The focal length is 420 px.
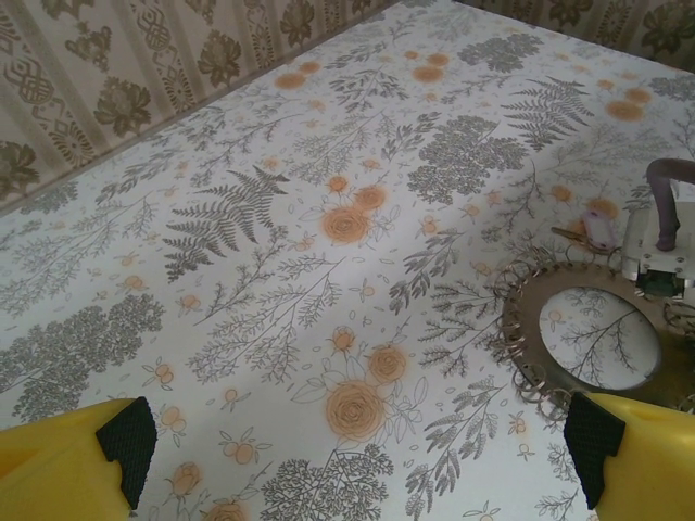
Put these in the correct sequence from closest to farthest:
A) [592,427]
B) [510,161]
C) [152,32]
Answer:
[592,427]
[510,161]
[152,32]

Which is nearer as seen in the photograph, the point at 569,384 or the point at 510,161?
the point at 569,384

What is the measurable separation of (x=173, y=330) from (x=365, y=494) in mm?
191

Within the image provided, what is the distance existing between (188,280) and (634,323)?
0.364m

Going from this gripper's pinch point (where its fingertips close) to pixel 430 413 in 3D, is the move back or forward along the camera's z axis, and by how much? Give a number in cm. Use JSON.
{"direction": "forward", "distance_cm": 19.6}

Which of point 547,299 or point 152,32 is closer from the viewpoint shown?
point 547,299

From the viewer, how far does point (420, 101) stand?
517 mm

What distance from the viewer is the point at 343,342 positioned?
12.76 inches

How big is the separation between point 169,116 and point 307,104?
18.0 centimetres

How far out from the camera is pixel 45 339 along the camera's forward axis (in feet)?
1.099

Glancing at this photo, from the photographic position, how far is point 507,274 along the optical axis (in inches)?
14.05

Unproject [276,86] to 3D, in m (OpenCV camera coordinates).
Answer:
(-0.098, -0.228, 0.550)

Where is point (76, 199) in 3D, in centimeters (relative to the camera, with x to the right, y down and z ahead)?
(-28.4, -6.4, 43.4)

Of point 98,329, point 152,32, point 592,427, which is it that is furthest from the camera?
point 152,32

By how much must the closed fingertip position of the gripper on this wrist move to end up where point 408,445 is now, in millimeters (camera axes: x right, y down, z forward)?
(36, 87, 183)

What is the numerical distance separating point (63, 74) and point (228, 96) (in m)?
0.178

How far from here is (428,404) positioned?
29.3 cm

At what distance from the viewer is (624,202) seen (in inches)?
15.82

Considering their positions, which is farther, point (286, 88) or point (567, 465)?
point (286, 88)

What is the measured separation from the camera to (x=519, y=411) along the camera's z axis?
288 millimetres

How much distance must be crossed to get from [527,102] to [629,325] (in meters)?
0.304

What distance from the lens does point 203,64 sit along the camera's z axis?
1.779 feet

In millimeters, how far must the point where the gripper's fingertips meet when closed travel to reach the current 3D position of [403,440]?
207

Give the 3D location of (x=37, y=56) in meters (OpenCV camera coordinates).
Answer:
(-0.307, -0.200, 0.410)

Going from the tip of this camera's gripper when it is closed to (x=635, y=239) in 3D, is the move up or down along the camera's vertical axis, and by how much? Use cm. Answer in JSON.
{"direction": "up", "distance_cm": 4.7}

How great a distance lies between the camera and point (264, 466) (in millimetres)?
273

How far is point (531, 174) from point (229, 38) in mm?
417
